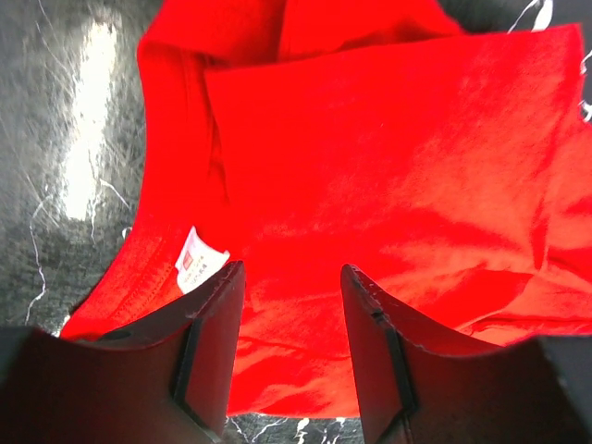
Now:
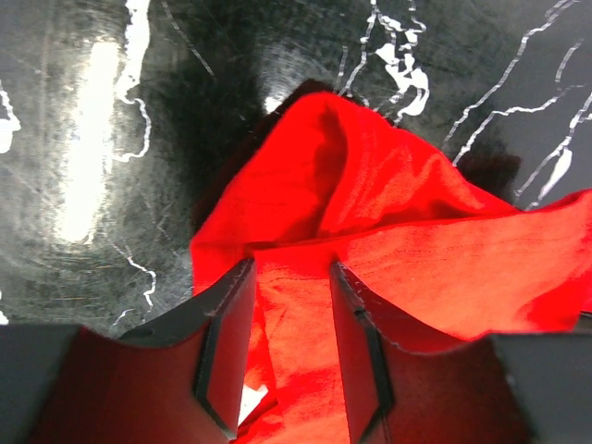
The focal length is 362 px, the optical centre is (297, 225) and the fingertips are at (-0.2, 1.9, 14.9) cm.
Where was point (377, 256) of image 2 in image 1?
[344, 89]
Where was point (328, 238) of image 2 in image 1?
[291, 61]
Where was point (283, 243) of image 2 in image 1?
[240, 65]
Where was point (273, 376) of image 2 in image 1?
[240, 245]
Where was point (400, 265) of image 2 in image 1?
[368, 103]
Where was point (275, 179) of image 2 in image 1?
out of view
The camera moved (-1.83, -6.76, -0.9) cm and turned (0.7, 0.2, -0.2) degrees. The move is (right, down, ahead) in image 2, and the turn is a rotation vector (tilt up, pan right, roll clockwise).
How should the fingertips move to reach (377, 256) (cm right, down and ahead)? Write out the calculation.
Match in image 1: (344, 89)
Lens distortion: small
With the camera's turn undone = (344, 89) rotated by (-0.7, -0.2, 0.2) degrees = (343, 94)
Disparity in y = 94 - 256 = -162 px
Pixels from centre = 94 - 225 = -131 px
Depth = (focal length * move down - pixels from centre * move ahead) / disparity = (362 * (-6.76) - (-131) * (-0.9)) / (-162) = (-2447.12 - 117.9) / (-162) = -2565.02 / (-162) = 15.8 cm
Right of the camera = (x - centre x) * depth / focal length = (377 - 297) * 15.8 / 362 = 3.5 cm
Down from the camera = (y - centre y) * depth / focal length = (256 - 225) * 15.8 / 362 = 1.4 cm
From the fingertips = (right, down, depth) - fingertips = (3.5, 1.4, 15.8) - (-0.2, 1.9, 14.9) = (3.7, -0.5, 0.9) cm
Between the fingers? maybe
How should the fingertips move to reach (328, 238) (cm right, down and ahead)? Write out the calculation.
Match in image 1: (291, 61)
Lens distortion: small
With the camera's turn undone = (291, 61) rotated by (-0.7, -0.2, 0.2) degrees = (290, 66)
Disparity in y = 66 - 238 = -172 px
Pixels from centre = 66 - 225 = -159 px
Depth = (focal length * move down - pixels from centre * move ahead) / disparity = (362 * (-6.76) - (-159) * (-0.9)) / (-172) = (-2447.12 - 143.1) / (-172) = -2590.22 / (-172) = 15.1 cm
Right of the camera = (x - centre x) * depth / focal length = (328 - 297) * 15.1 / 362 = 1.3 cm
Down from the camera = (y - centre y) * depth / focal length = (238 - 225) * 15.1 / 362 = 0.5 cm
From the fingertips = (right, down, depth) - fingertips = (1.3, 0.5, 15.1) - (-0.2, 1.9, 14.9) = (1.5, -1.4, 0.2) cm
Between the fingers? maybe
